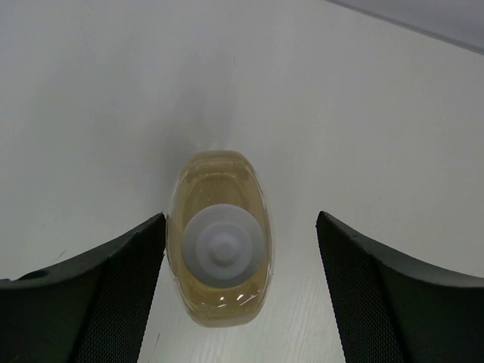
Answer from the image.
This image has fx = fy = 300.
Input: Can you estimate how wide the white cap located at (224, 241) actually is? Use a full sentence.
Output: A grasp on the white cap located at (224, 241) requires a jaw opening of about 2.9 centimeters.
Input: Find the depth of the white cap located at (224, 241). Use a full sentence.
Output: From the lens, the white cap located at (224, 241) is about 10.0 centimeters away.
